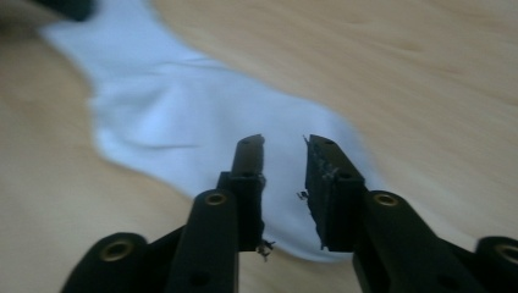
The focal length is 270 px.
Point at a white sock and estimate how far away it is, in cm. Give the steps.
Position in the image: (177, 106)
Opposite edges: (171, 183), (237, 72)
Span in pixels = √((237 − 171)² + (183 − 72)²) = 129 px
Physical span ≈ 9.6 cm
Distance = focal length × physical span ÷ span in pixels = 270 × 9.6 ÷ 129 = 20.1 cm
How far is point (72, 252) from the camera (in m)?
0.160
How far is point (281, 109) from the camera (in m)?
0.194
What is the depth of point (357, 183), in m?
0.074
